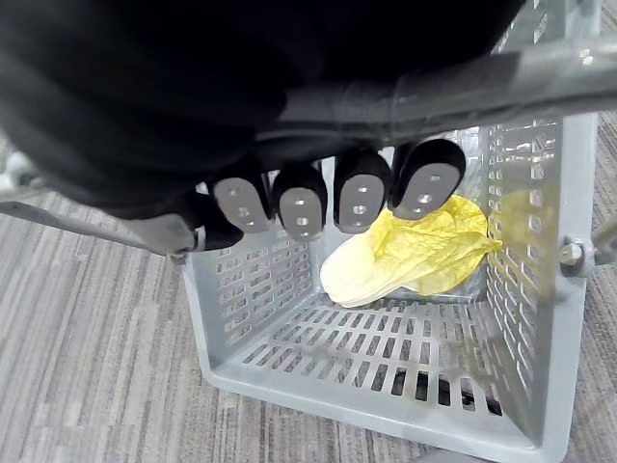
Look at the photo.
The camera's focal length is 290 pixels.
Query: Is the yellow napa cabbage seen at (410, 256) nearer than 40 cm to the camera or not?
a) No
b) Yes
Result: b) Yes
